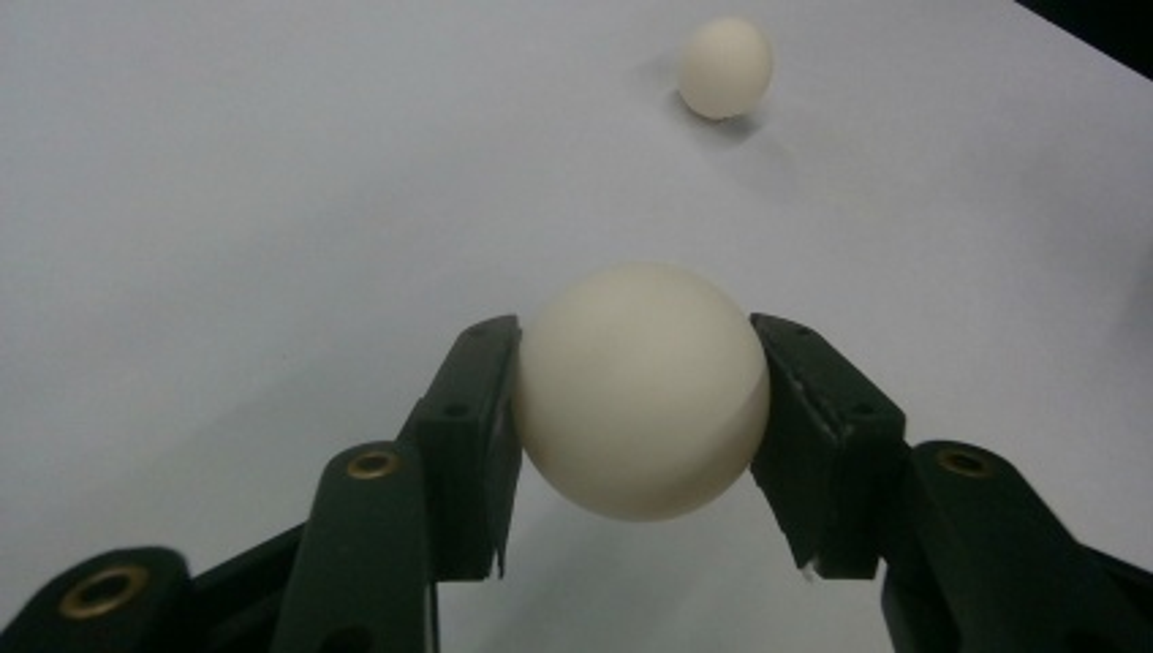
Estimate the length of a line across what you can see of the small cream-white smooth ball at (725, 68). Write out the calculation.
True size: about 3.6 cm
Endpoints: (681, 68), (770, 68)
Size in pixels = 770 - 681 = 89 px
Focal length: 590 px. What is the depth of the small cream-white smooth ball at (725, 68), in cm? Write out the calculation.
Depth = focal length * true size / size in pixels = 590 * 3.6 / 89 = 23.9 cm
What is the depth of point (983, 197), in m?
0.274
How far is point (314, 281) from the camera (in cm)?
18.4
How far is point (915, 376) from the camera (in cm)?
21.0
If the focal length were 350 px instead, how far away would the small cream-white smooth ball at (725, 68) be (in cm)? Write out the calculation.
Depth = focal length * true size / size in pixels = 350 * 3.6 / 89 = 14.2 cm
